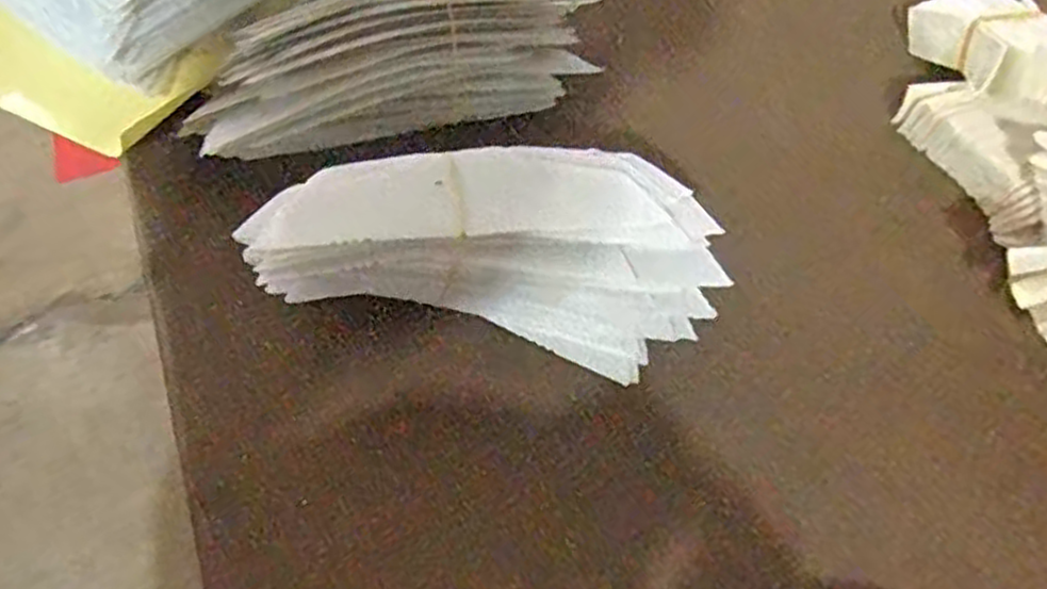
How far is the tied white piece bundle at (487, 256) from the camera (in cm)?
40.4
